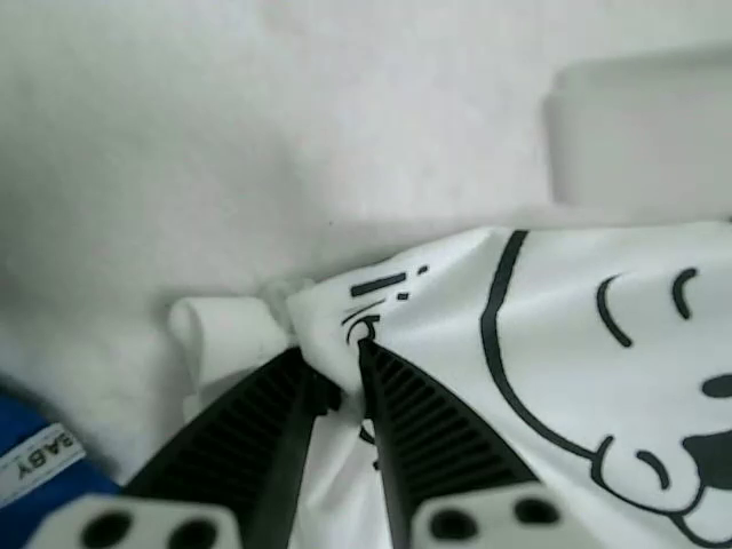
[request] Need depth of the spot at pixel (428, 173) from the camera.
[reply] 5.5 inches.
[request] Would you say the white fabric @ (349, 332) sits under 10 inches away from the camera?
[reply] Yep.
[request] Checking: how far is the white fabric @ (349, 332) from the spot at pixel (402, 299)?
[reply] 0.7 inches.
